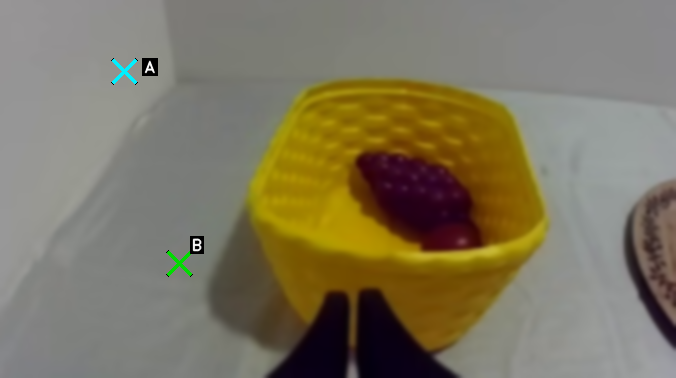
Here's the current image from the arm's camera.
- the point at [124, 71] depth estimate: 56 centimetres.
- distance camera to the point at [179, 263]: 39 centimetres.
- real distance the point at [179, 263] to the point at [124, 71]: 31 centimetres.
